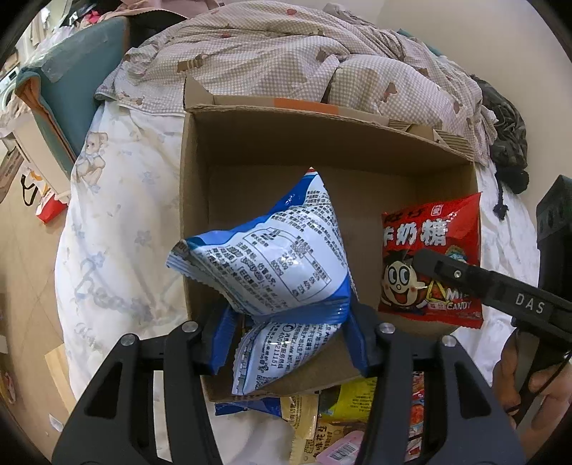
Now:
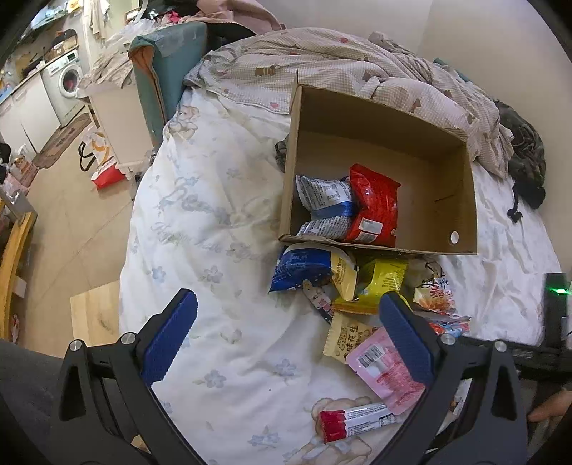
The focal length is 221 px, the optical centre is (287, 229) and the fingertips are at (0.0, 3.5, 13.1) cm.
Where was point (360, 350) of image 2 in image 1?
[331, 449]
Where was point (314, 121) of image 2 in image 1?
[230, 152]
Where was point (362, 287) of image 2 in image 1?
[326, 407]
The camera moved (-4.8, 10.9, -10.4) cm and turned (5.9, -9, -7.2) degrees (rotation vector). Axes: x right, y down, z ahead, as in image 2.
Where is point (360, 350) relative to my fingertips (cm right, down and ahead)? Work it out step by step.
In image 1: (331, 449)
Lens distortion: too large to triangulate
Estimated depth ≈ 21.0 cm
Right of the camera ≈ 8.1 cm
Down from the camera ≈ 13.5 cm
From the fingertips = (right, down, depth) − fingertips = (8.1, 13.5, 21.0) − (0.0, 3.5, 13.1) = (8.1, 10.0, 7.9) cm
Between the fingers? no
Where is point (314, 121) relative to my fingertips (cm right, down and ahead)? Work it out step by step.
In image 1: (230, 152)
Lens distortion: too large to triangulate
Estimated depth ≈ 29.8 cm
Right of the camera ≈ 4.0 cm
Down from the camera ≈ -15.9 cm
From the fingertips = (right, down, depth) − fingertips = (4.0, -15.9, 29.8) − (0.0, 3.5, 13.1) = (4.0, -19.4, 16.7) cm
Between the fingers? no
